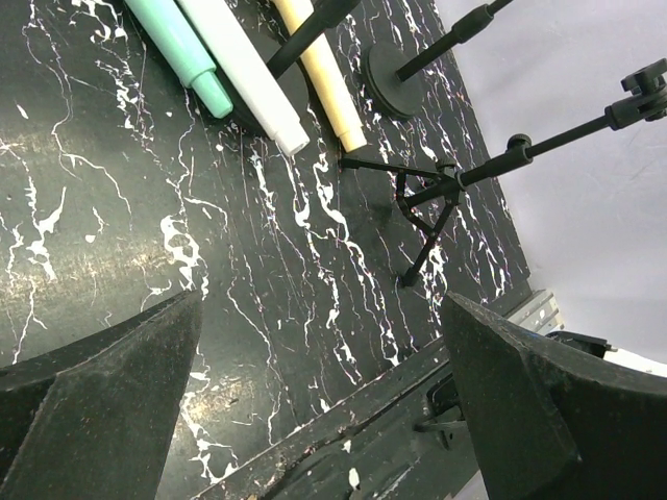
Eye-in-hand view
Determine the left-right offset of the stand at pixel (647, 103) from the fingertips. Answer: 241mm right
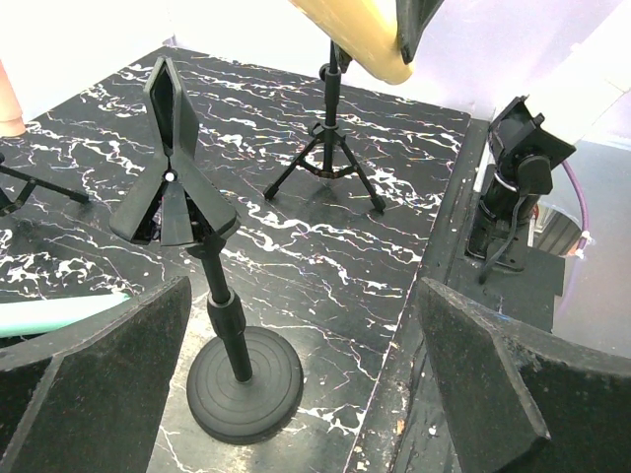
Determine the left-right offset of the round-base stand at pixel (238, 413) from the fingertips. Answer: 60mm left
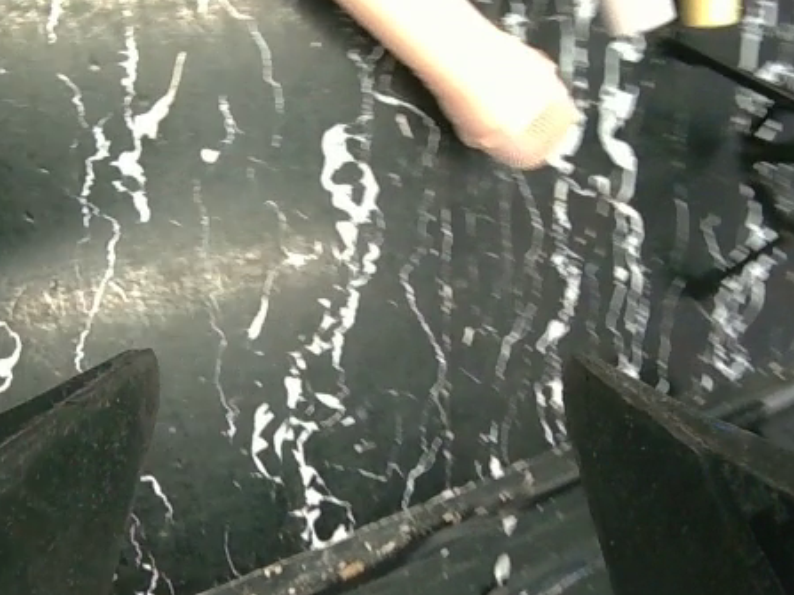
Determine the left-right offset of the peach-pink microphone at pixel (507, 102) from the fingertips. Answer: 59mm right
